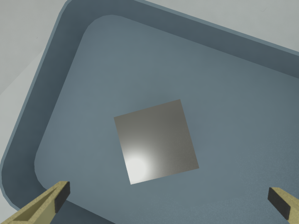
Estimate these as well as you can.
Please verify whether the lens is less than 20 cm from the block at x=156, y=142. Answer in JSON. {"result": true}
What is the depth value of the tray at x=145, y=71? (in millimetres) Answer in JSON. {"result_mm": 226}
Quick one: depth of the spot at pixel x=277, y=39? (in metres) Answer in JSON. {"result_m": 0.216}
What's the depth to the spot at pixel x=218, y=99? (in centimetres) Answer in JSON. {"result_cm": 21.6}
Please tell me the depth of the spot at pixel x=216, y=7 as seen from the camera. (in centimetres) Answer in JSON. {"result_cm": 22.5}
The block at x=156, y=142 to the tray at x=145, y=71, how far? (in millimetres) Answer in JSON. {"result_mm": 89}
